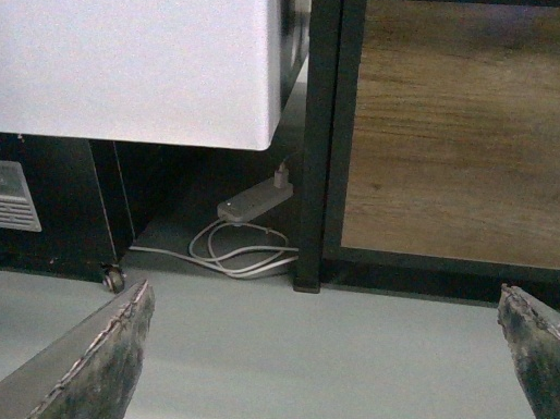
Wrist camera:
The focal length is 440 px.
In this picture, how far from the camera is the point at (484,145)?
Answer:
By my estimate, the point at (484,145) is 63.2 cm from the camera.
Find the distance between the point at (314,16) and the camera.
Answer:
The depth of the point at (314,16) is 57.7 cm.
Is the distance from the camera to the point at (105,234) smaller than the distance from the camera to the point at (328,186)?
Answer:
nope
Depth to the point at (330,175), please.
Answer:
The point at (330,175) is at a depth of 69.9 cm.
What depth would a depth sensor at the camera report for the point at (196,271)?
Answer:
The point at (196,271) appears at a camera distance of 91.7 cm.
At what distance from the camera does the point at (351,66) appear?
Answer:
The point at (351,66) sits 60.1 cm from the camera.
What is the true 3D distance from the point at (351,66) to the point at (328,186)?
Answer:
The point at (328,186) lies at a distance from the point at (351,66) of about 19.6 cm.
